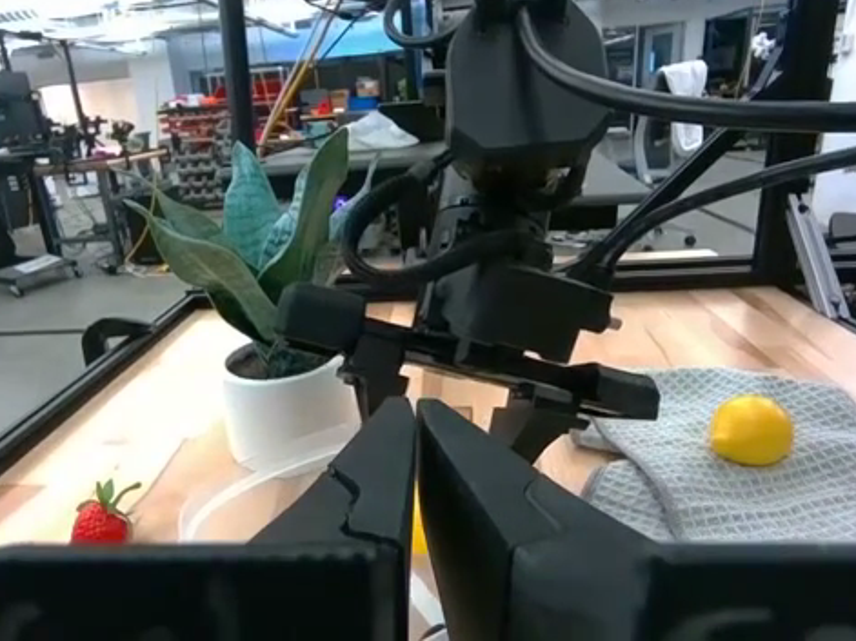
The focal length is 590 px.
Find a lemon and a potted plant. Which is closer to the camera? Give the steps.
Lemon: pixel (751, 429), depth: about 35.1 cm
Potted plant: pixel (258, 262), depth: about 39.6 cm
Compare the depths: 35.1 < 39.6
Closer: lemon
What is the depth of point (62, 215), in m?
3.943
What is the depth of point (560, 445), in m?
0.416
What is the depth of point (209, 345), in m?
0.624
